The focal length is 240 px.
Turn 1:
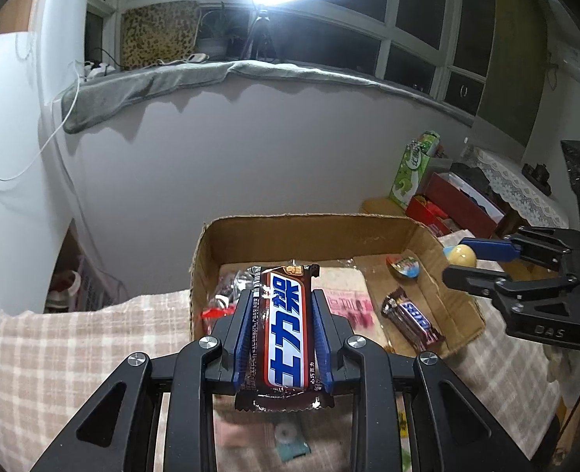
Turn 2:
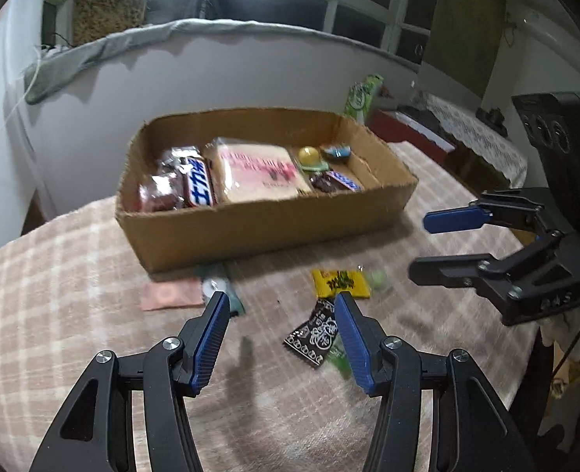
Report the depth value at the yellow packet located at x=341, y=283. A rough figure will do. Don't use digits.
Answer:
Eighteen centimetres
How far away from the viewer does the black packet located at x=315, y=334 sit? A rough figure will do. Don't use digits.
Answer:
Fifteen centimetres
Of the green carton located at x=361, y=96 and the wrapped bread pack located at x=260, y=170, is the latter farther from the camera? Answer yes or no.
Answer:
No
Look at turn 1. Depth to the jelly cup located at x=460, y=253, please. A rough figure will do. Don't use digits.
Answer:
Fifteen centimetres
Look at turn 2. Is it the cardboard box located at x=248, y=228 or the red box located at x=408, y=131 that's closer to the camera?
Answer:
The cardboard box
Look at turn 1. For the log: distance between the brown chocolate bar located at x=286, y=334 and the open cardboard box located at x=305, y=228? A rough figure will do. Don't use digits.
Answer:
Seventeen centimetres
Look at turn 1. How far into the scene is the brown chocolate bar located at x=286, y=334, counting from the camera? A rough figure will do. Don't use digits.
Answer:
Ten centimetres
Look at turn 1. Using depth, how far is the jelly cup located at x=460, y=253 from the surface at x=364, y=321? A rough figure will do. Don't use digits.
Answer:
Ten centimetres
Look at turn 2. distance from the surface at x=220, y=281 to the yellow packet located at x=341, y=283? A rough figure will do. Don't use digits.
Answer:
Nine centimetres
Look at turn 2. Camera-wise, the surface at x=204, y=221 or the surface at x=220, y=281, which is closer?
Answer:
The surface at x=204, y=221
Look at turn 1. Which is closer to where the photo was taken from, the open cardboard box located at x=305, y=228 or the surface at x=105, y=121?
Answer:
The open cardboard box located at x=305, y=228
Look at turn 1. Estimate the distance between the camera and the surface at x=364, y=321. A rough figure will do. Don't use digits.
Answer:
Nineteen centimetres
